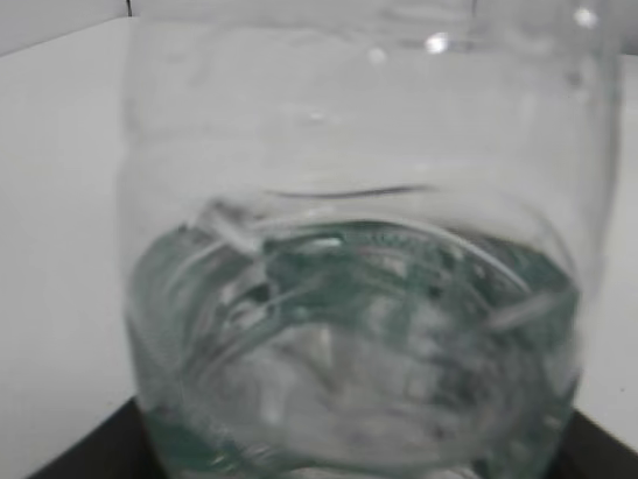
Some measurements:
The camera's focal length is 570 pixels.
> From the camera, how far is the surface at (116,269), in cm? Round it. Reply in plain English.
The range from the camera to the surface at (116,269) is 25cm.
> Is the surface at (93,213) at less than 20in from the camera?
yep
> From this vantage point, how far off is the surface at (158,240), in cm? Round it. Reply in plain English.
Measured from the camera, the surface at (158,240) is 27cm away.
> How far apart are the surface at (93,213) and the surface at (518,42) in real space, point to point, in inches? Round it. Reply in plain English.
A string stretched from the surface at (93,213) to the surface at (518,42) would measure 18in.
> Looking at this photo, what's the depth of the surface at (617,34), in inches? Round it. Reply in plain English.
From where the picture was taken, the surface at (617,34) is about 23in away.
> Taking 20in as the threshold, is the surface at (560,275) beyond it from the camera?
nope
